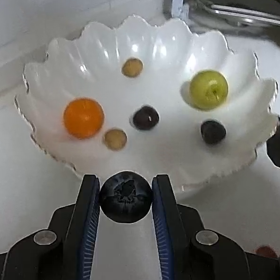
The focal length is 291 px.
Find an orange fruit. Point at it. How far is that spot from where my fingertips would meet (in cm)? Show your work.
Where the fingertips would meet: pixel (124, 184), depth ≈ 13.1 cm
Orange fruit: pixel (83, 116), depth ≈ 30.3 cm
Forward = object depth − fingertip depth = 30.3 − 13.1 = 17.2 cm
Right of the fingertips ≈ -4.4 cm
Down from the fingertips ≈ -2.7 cm
Total distance = √(forward² + right² + down²) = √(17.2² + (-4.4)² + (-2.7)²) = 18.0 cm
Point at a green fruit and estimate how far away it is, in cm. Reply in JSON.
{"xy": [208, 89], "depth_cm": 32.6}
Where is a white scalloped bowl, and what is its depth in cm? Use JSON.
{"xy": [251, 72], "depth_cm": 33.1}
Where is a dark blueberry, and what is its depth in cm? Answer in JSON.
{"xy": [126, 197], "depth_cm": 11.3}
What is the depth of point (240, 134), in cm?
29.9
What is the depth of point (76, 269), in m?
0.070
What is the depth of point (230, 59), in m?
0.362
